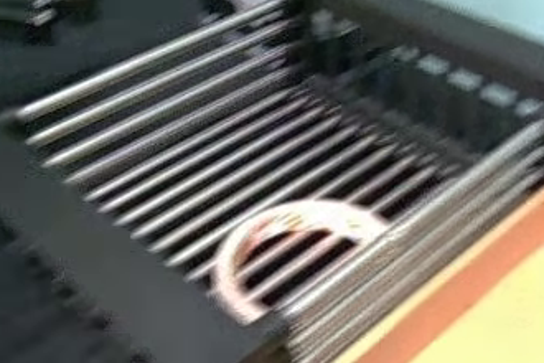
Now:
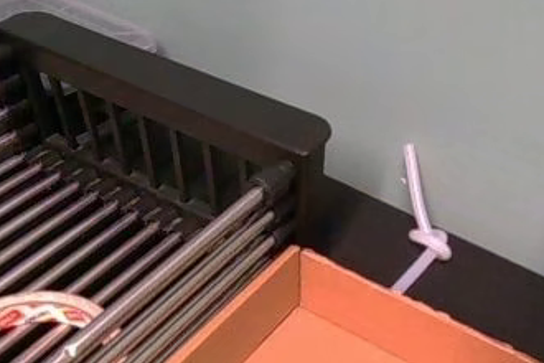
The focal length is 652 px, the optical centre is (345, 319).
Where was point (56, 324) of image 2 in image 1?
[329, 232]
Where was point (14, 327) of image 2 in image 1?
[294, 231]
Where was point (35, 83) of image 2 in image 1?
[309, 27]
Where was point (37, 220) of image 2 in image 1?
[304, 145]
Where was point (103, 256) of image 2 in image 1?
[363, 181]
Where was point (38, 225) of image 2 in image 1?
[304, 150]
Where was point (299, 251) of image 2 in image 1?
out of view
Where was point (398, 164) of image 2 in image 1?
out of view
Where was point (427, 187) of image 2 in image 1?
out of view
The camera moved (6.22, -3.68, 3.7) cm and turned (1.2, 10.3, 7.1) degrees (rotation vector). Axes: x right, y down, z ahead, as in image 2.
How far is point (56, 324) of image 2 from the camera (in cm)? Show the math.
In image 1: (329, 232)
Lens distortion: small
With the camera's turn undone = (329, 232) rotated by (-1.2, -10.3, -7.1) degrees = (200, 254)
Disparity in x = 200 − 56 = 144 px
Pixels from centre = 200 − 345 = -145 px
Depth = (focal length × move right − pixels from centre × move ahead) ÷ disparity = (652 × 6.22 − (-145) × 3.7) ÷ 144 = (4055.44 − (-536.5)) ÷ 144 = 4591.94 ÷ 144 = 31.9 cm
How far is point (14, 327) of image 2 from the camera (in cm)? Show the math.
In image 1: (294, 231)
Lens distortion: small
With the camera's turn undone = (294, 231) rotated by (-1.2, -10.3, -7.1) degrees = (164, 257)
Disparity in x = 164 − 14 = 150 px
Pixels from centre = 164 − 345 = -181 px
Depth = (focal length × move right − pixels from centre × move ahead) ÷ disparity = (652 × 6.22 − (-181) × 3.7) ÷ 150 = (4055.44 − (-669.7)) ÷ 150 = 4725.14 ÷ 150 = 31.5 cm
